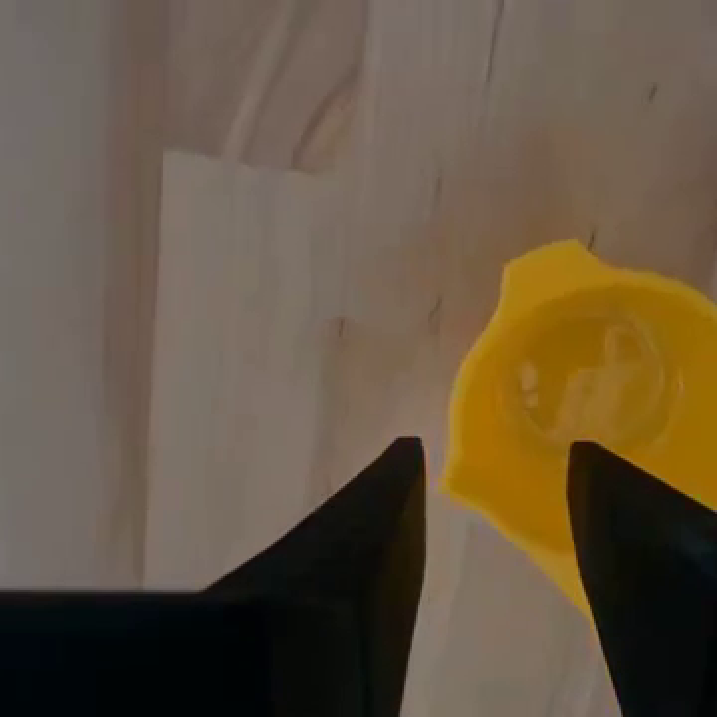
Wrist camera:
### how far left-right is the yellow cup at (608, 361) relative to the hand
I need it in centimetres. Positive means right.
2.6

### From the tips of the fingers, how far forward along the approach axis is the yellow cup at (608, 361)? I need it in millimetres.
42

